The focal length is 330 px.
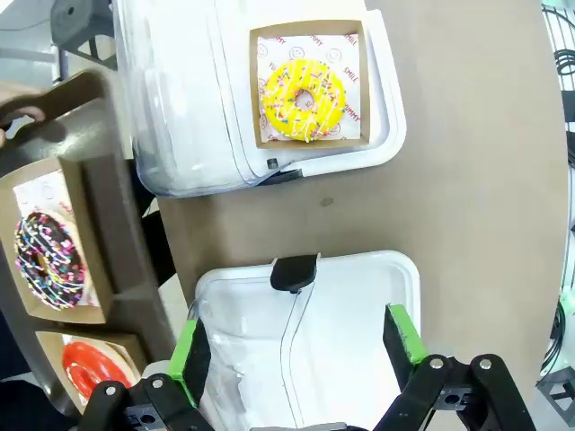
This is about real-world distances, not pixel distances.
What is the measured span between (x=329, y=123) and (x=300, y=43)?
0.352 ft

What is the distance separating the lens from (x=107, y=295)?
251mm

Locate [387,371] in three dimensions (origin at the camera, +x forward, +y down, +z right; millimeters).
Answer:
(447, 234, 156)

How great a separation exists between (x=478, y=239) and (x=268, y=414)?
1.498 ft

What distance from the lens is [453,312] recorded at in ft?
1.350

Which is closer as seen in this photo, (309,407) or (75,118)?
(75,118)

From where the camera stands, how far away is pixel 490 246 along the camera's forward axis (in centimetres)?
37.9

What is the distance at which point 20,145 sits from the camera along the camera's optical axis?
236 millimetres

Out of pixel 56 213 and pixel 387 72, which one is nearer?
pixel 56 213

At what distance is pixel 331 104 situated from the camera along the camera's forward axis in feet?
1.105

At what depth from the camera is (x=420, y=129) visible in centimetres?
36.0

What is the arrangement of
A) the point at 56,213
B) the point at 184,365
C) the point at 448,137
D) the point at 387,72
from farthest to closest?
the point at 448,137 → the point at 387,72 → the point at 56,213 → the point at 184,365

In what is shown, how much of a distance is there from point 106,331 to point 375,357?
1.202 ft

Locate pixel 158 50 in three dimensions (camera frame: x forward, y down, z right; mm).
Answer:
(378, -230, -174)

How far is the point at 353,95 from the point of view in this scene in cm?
35.5

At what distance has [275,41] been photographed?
13.80 inches

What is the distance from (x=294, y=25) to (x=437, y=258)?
0.341 m

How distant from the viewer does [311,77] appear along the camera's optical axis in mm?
335

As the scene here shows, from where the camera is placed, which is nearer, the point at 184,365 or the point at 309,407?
the point at 184,365

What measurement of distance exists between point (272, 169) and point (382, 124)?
0.453ft

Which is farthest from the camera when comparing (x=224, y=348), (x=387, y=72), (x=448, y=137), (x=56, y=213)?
(x=224, y=348)

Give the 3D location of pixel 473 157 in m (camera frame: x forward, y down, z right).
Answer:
(0.356, -0.077, 0.235)

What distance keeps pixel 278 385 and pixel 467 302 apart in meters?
0.325
